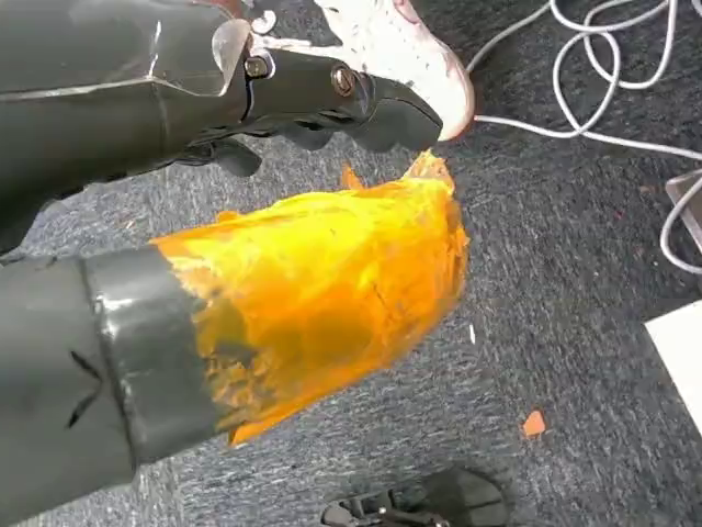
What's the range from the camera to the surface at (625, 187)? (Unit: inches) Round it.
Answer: The surface at (625, 187) sits about 23 in away.
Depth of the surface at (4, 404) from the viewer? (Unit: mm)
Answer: I'd estimate 65 mm.
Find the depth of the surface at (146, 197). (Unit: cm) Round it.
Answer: 81 cm or so.
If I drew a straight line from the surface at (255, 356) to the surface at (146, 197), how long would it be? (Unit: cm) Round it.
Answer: Looks like 81 cm.
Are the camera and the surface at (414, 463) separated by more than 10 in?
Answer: Yes.
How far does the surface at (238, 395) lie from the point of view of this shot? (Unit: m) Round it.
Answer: The surface at (238, 395) sits about 0.09 m away.
